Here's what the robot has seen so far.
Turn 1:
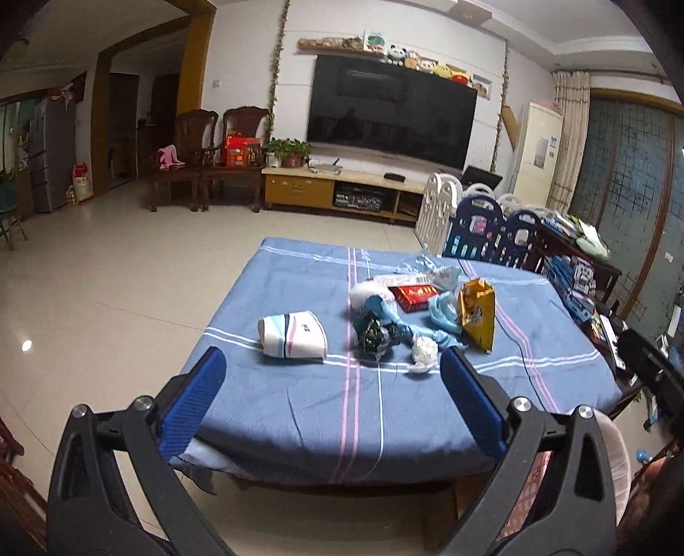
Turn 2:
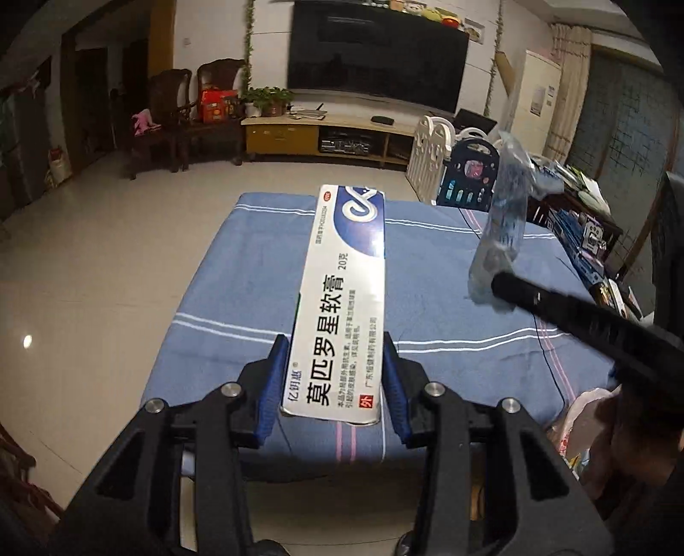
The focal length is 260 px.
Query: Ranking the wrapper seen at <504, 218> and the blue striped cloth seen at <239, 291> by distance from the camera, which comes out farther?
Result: The blue striped cloth
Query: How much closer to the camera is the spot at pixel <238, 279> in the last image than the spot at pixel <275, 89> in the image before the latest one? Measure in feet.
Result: 5.7 feet
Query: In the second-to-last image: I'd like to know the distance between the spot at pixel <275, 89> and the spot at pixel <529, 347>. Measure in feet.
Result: 9.1 feet
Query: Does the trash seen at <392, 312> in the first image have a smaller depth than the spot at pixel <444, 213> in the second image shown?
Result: Yep
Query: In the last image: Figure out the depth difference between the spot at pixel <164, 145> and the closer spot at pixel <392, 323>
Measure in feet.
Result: 5.5 feet
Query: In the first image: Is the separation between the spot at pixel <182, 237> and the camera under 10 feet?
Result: Yep
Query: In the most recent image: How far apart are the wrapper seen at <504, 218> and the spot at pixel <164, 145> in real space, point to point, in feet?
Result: 9.4 feet
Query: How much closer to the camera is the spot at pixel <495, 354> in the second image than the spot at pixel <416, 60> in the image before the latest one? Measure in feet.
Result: 5.0 feet
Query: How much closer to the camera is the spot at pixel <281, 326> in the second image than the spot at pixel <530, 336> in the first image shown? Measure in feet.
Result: 0.4 feet
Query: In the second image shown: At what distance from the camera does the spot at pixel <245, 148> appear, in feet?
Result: 6.5 feet
